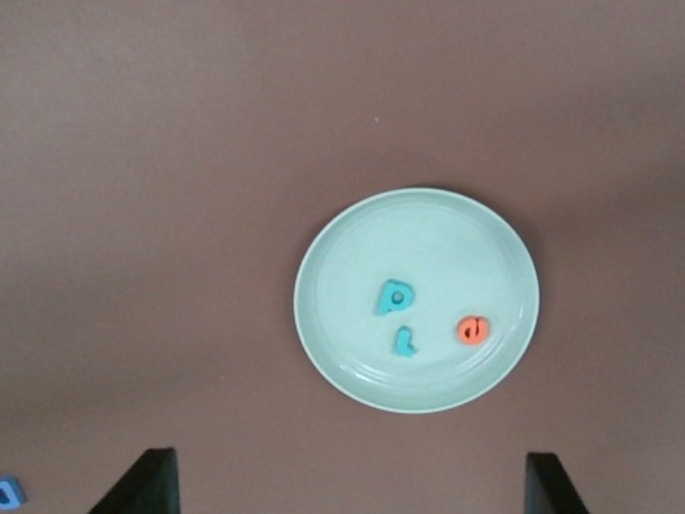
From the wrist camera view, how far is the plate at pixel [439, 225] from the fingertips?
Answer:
0.326 metres
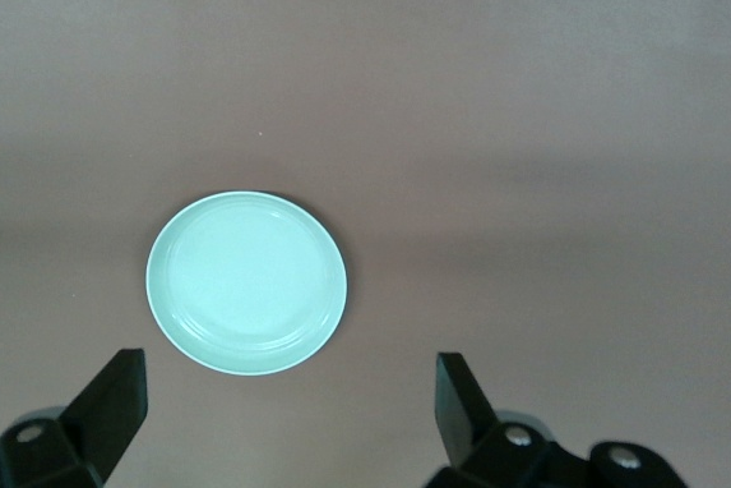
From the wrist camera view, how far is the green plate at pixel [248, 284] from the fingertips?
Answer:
0.354 metres
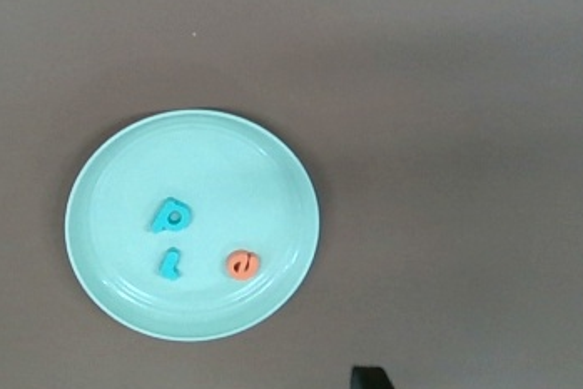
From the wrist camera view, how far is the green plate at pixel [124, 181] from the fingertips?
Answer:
0.349 metres
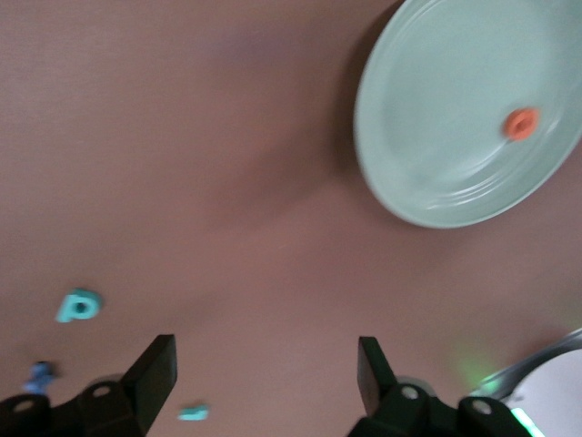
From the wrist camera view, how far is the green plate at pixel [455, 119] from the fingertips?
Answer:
0.229 metres
